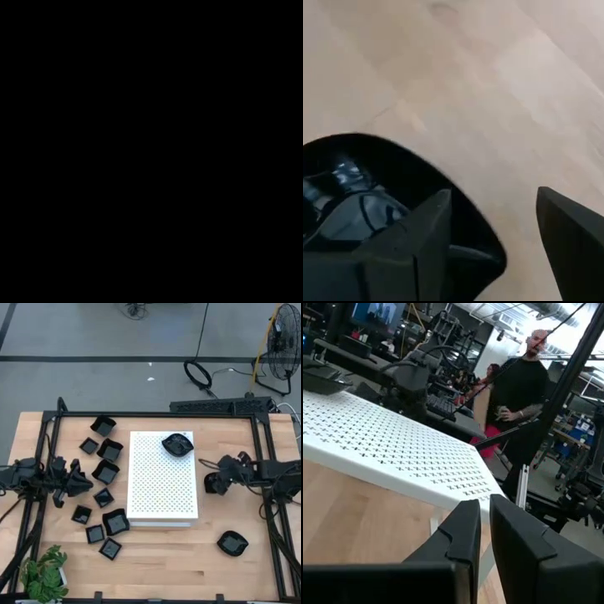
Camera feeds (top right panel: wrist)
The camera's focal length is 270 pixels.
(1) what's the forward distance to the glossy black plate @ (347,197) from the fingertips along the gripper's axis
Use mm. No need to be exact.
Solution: 14 mm.
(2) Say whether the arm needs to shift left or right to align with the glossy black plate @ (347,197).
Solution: Left.
